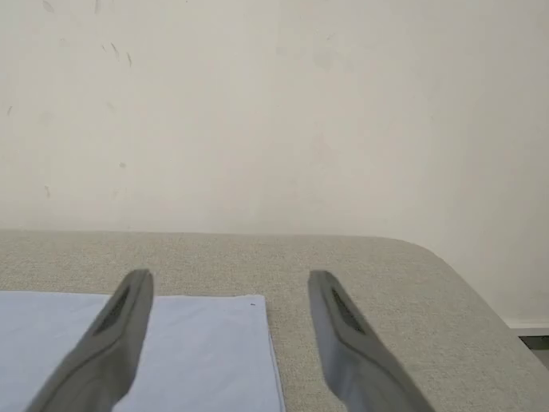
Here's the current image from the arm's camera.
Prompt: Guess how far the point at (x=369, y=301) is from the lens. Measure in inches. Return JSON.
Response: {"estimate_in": 15.8}

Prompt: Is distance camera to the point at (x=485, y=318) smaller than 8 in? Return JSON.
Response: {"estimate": false}

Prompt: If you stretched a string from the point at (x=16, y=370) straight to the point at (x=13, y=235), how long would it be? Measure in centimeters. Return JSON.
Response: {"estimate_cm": 23.2}

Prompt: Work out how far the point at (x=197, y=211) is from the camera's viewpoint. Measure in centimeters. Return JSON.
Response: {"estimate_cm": 64.7}

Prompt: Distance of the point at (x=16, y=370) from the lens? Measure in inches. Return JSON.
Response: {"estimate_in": 10.5}

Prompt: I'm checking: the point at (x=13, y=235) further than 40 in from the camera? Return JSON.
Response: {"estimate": false}

